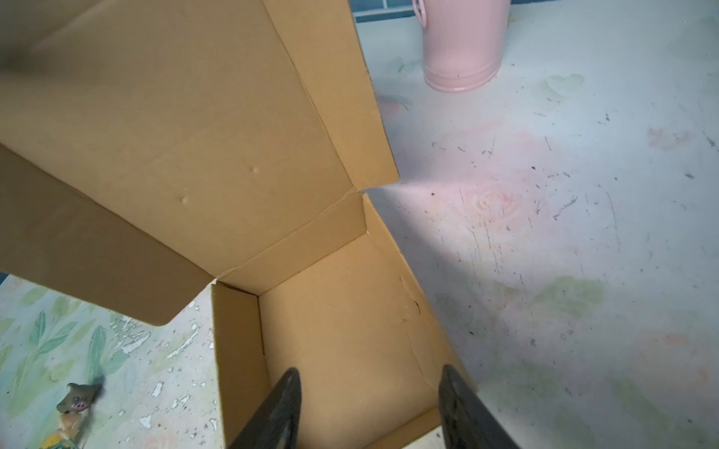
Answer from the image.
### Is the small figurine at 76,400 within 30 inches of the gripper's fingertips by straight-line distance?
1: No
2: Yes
2

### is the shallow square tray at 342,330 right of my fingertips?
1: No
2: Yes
1

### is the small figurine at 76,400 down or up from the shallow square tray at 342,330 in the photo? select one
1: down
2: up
1

